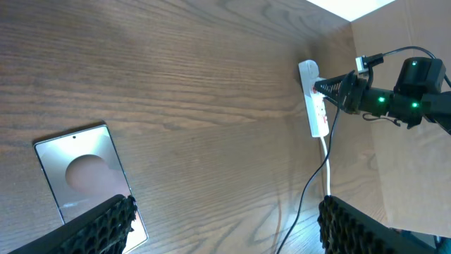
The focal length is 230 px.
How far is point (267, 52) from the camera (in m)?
0.541
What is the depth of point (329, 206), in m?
0.094
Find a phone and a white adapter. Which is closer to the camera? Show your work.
Phone: at (77, 155), depth ≈ 26.8 cm
White adapter: at (309, 70), depth ≈ 59.6 cm
Comparison: 26.8 < 59.6
Answer: phone
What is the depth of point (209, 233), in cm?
37.6
